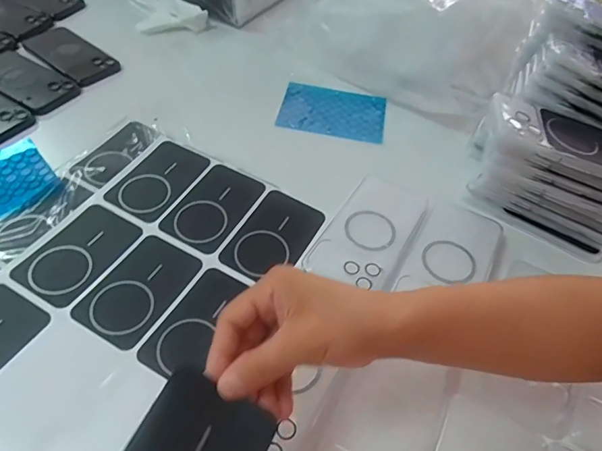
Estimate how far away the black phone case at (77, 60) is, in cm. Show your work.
Endpoints: (22, 43), (120, 69)
True span: about 14.9 cm
Span in the image = sqrt((120 - 22)^2 + (69 - 43)^2) = 101 px
Focal length: about 450 px
Depth = focal length * true span / span in the image = 450 * 14.9 / 101 = 66.4 cm
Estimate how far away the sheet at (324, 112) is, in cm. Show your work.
Endpoints: (281, 104), (384, 122)
True span: about 14.6 cm
Span in the image = sqrt((384 - 281)^2 + (122 - 104)^2) = 105 px
Depth = focal length * true span / span in the image = 450 * 14.6 / 105 = 62.6 cm
